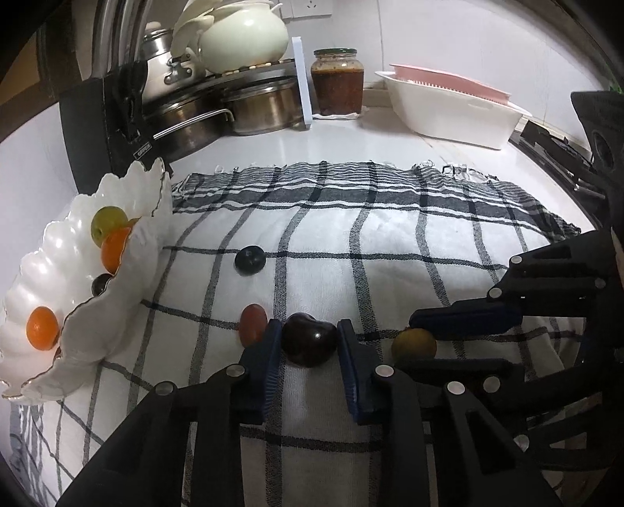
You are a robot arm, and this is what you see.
Measured in 3D, the distance from pixel (x=288, y=394) to pixel (x=150, y=280) is 4.9 in.
Depth-wise, of pixel (x=176, y=412) and pixel (x=123, y=204), the nearer is pixel (x=176, y=412).
Seen from the camera, pixel (x=169, y=171) lies at a depth of 12.3 in.
